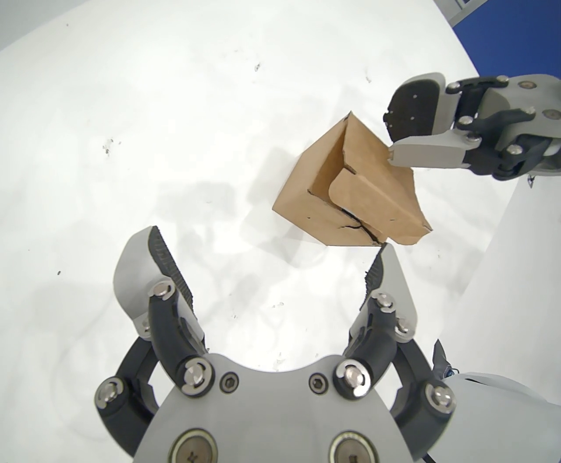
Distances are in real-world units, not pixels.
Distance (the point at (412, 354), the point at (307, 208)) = 5 in
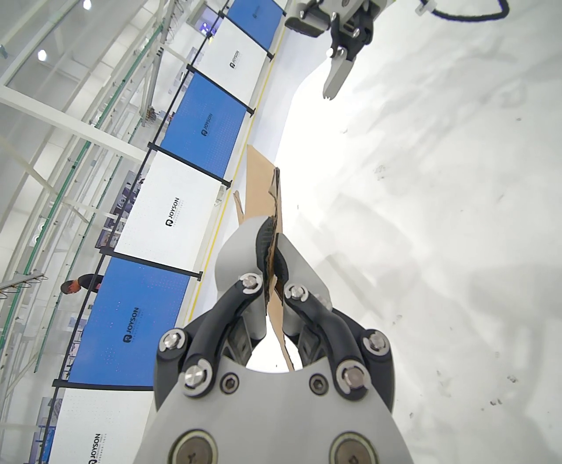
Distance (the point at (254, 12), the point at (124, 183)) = 160 in
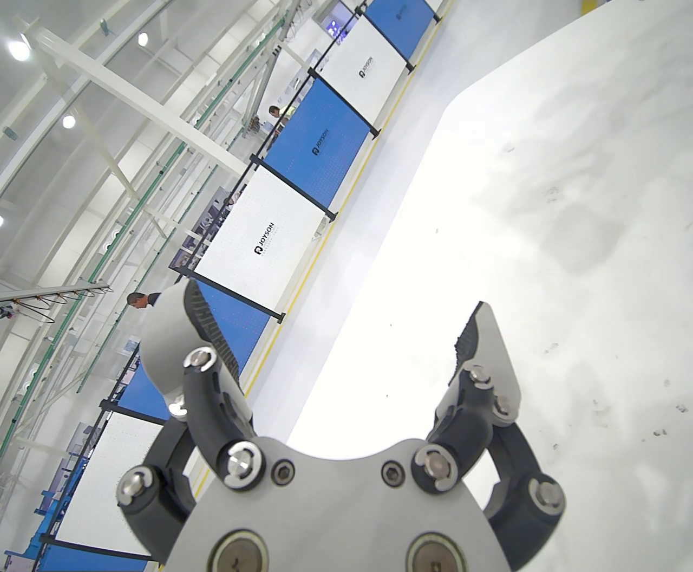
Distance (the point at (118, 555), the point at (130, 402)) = 60 in
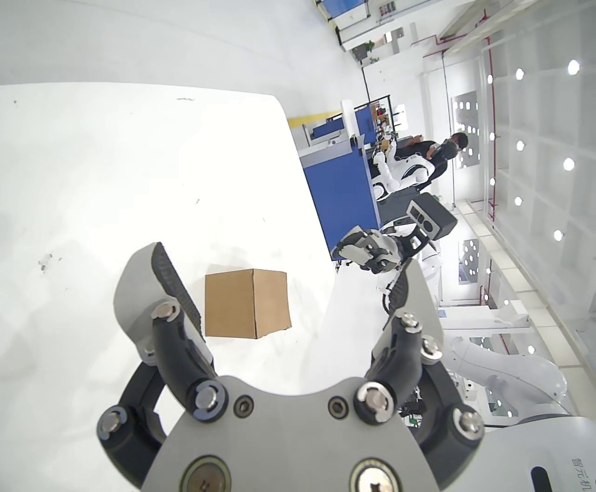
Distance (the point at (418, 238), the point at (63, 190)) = 17 in
